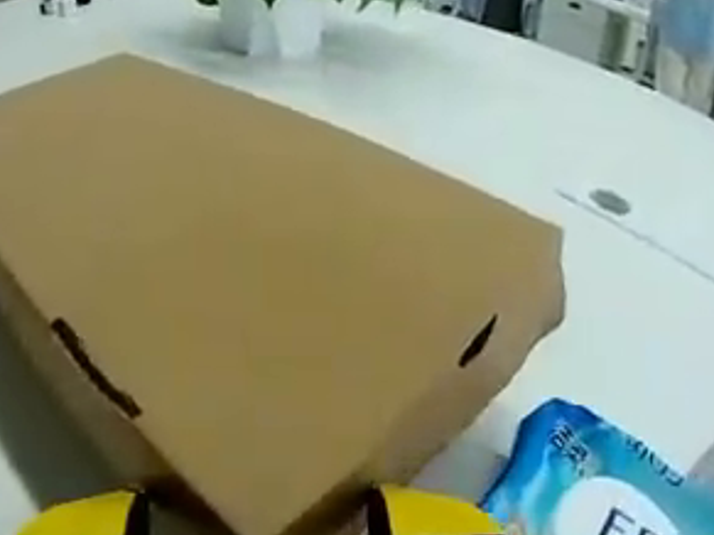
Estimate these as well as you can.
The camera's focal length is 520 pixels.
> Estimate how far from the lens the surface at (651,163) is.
~505 millimetres
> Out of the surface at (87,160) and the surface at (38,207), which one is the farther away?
the surface at (87,160)
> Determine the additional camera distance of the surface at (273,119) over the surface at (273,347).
~101 millimetres
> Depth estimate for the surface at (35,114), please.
~215 millimetres
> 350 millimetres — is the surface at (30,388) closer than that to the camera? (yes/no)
yes
